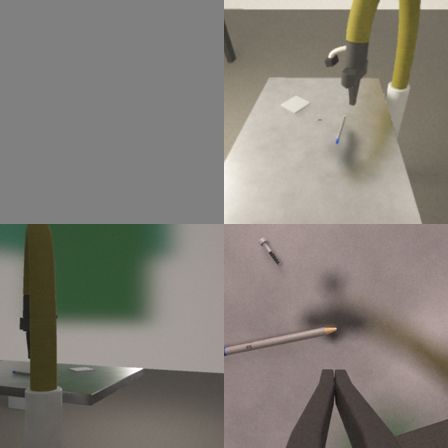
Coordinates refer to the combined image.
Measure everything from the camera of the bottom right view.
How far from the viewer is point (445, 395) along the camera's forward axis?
224 millimetres

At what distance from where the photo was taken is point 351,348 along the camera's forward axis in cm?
20.6

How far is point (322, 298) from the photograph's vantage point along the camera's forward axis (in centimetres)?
19.0

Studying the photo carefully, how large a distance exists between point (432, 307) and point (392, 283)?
50 millimetres

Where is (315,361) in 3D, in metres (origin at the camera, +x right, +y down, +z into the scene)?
(-0.024, 0.030, 0.209)

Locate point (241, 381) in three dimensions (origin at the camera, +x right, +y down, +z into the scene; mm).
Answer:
(-115, 56, 214)

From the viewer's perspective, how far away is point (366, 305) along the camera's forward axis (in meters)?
0.193

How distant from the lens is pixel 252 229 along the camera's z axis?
0.560 feet

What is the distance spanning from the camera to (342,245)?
0.177 meters

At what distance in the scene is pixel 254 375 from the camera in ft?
0.697

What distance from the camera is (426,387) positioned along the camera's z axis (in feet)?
0.726
